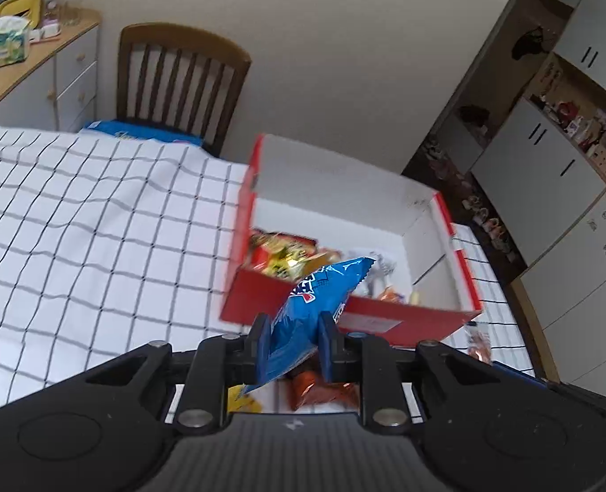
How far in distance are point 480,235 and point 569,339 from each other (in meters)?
1.030

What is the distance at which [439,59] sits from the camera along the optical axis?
98.4cm

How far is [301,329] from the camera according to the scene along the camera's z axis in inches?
5.57

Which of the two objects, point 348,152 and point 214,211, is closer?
point 214,211

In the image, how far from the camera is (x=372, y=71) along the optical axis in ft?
3.342

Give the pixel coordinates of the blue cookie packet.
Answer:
(312, 308)

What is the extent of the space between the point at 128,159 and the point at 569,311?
2.193 metres

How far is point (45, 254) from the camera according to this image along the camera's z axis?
0.293 m

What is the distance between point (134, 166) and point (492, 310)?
0.629 meters

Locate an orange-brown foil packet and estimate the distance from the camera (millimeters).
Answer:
(323, 391), 282 millimeters

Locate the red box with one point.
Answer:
(350, 318)

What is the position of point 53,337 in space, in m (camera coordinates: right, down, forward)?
(-0.241, 0.091, 0.246)

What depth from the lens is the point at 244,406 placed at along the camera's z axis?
26.7cm

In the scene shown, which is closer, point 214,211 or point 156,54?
point 214,211

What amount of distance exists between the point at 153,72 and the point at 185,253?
33.89 inches

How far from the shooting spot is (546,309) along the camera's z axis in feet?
5.406

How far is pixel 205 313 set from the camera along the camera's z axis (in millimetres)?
338

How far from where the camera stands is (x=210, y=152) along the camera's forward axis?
105.2 centimetres

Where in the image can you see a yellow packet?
(243, 397)

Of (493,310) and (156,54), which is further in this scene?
(156,54)

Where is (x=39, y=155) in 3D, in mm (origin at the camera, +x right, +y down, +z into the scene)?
(-387, -133, 362)
